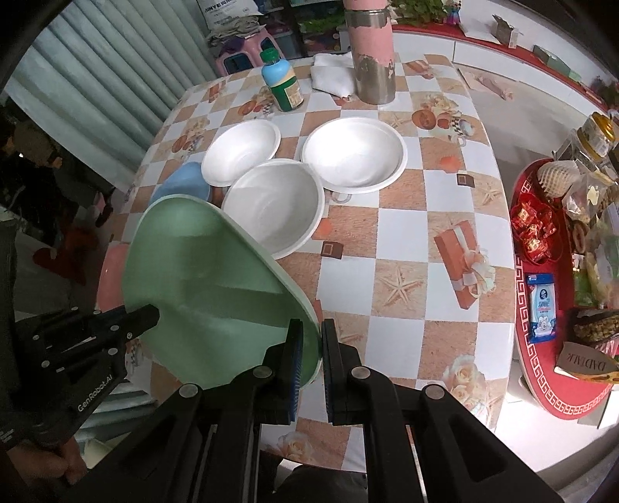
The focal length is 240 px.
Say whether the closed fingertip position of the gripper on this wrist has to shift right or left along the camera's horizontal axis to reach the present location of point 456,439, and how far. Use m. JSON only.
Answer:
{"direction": "right", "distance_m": 0.042}

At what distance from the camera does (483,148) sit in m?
0.259

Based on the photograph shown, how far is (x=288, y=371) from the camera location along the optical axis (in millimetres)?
79

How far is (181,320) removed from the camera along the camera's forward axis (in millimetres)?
164

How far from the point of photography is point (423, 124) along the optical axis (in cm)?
29.9

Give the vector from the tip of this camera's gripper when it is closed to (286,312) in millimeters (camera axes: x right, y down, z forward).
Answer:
(-16, -8, 10)

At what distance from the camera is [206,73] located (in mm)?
992

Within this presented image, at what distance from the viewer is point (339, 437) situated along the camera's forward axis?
0.219 meters

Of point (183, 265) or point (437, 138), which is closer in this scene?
point (183, 265)

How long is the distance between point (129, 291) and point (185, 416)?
0.136 metres

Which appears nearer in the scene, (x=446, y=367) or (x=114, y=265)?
(x=446, y=367)

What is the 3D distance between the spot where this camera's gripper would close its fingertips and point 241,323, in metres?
0.054

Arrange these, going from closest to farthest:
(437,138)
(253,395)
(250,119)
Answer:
(253,395)
(437,138)
(250,119)

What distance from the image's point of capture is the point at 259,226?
311 millimetres

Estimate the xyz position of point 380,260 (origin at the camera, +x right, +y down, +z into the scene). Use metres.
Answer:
(0.079, -0.005, 0.266)

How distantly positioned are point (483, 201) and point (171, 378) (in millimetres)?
505

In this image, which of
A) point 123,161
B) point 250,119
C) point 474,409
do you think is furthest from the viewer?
point 123,161

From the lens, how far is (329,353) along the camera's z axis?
0.293 ft

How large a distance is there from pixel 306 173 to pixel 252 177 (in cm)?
7.5

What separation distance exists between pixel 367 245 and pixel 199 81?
146.4 centimetres

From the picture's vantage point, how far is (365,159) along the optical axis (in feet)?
0.990

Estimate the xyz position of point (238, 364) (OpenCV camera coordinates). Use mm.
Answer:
(-53, 73, 158)

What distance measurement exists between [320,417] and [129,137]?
3.787ft

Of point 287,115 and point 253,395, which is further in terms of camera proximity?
point 287,115

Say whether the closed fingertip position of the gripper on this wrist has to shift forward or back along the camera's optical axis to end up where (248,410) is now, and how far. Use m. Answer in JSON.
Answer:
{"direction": "back", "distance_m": 0.071}

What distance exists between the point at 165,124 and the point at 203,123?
165 millimetres

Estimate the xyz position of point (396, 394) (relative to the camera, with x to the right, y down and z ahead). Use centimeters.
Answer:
(2.7, 4.1, 6.4)
